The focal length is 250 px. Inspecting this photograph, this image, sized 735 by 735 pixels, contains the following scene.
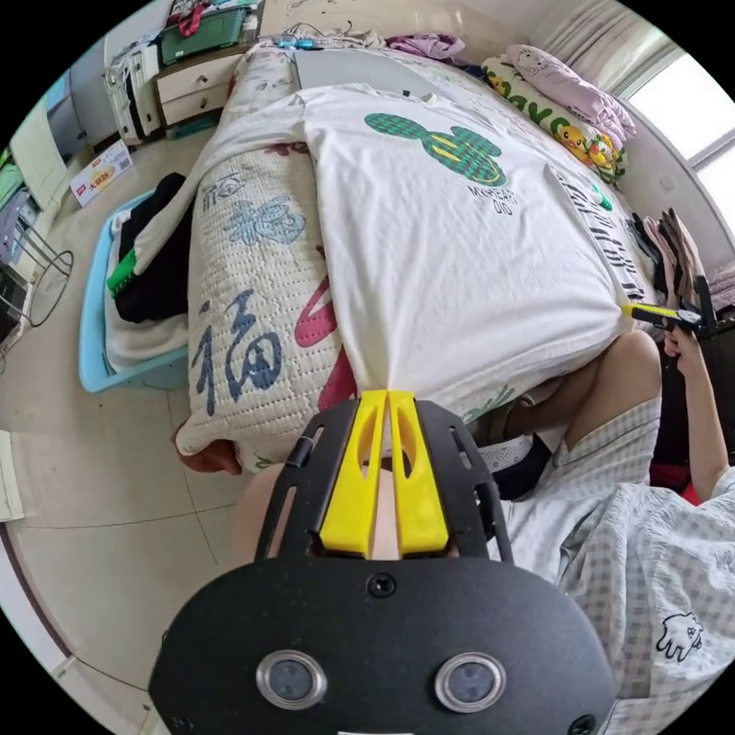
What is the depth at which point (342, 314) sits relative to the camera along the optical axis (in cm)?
21.7

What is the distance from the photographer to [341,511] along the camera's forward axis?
0.216 ft

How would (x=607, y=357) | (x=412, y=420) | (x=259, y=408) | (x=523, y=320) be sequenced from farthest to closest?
(x=607, y=357) > (x=523, y=320) > (x=259, y=408) > (x=412, y=420)

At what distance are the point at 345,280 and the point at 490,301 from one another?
0.538ft

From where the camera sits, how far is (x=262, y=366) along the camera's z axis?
8.08 inches

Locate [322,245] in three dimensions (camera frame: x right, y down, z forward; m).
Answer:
(-0.049, -0.130, 0.251)

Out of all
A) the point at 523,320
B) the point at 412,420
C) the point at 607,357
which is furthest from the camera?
the point at 607,357

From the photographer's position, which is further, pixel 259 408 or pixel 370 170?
pixel 370 170

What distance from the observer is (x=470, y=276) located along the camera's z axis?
264mm

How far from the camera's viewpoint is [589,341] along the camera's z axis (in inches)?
12.82

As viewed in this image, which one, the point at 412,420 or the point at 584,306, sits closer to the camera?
the point at 412,420

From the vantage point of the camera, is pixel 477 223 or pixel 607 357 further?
pixel 607 357

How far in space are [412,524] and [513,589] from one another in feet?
0.11

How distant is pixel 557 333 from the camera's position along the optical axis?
28.8cm

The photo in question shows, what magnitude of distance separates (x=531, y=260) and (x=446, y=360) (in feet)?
0.75

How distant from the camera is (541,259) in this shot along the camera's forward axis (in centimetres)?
30.6

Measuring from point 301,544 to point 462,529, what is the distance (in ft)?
0.14

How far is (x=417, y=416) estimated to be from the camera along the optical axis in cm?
10.2

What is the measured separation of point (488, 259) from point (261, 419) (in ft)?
1.02

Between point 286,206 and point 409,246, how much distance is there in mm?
153

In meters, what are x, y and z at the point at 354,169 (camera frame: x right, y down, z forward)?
(-0.022, -0.252, 0.267)

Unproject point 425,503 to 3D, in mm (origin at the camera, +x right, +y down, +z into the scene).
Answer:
(17, 40, 66)

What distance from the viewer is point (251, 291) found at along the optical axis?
22.1cm
